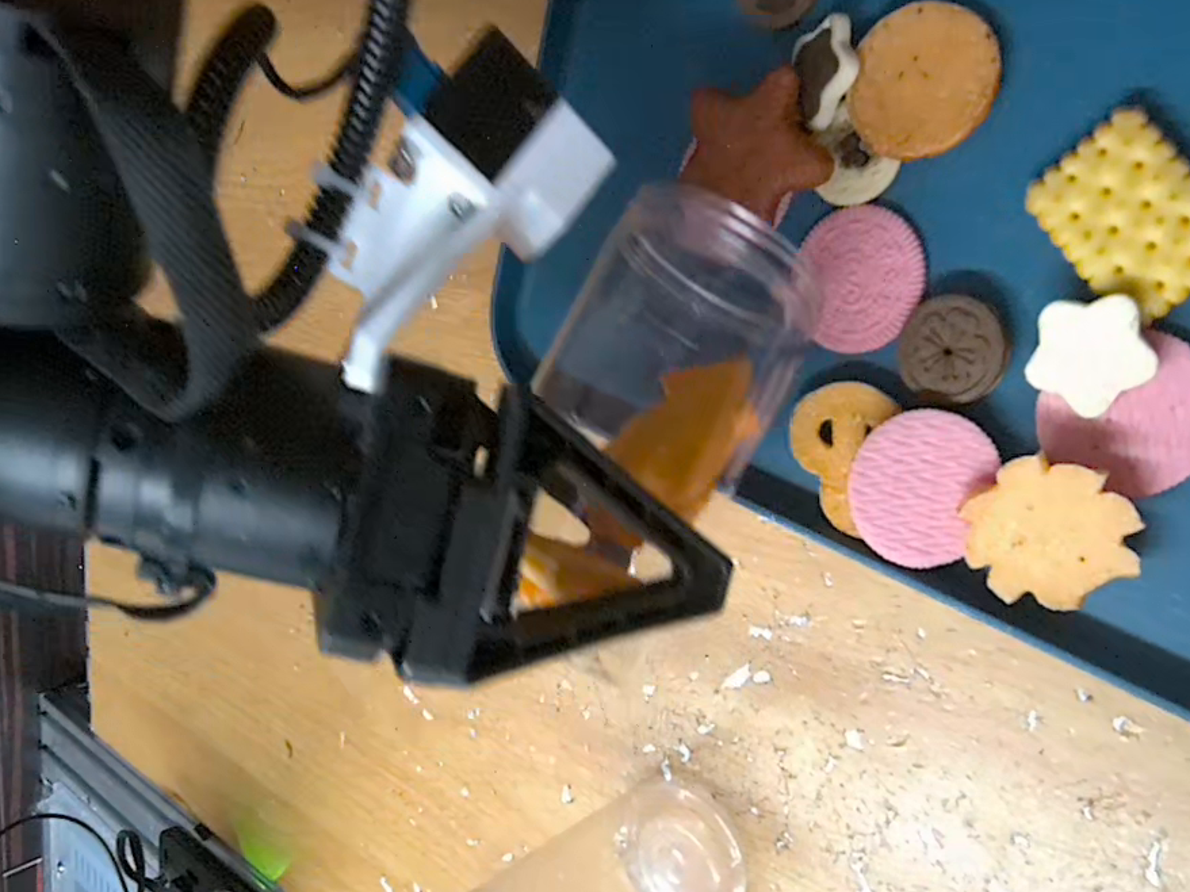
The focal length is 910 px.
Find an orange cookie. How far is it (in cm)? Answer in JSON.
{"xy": [922, 98], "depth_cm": 26.2}
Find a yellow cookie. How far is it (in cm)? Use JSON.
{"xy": [1048, 521], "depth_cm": 24.9}
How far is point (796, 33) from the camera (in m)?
0.290
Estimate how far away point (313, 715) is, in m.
0.519
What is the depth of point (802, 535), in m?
0.315
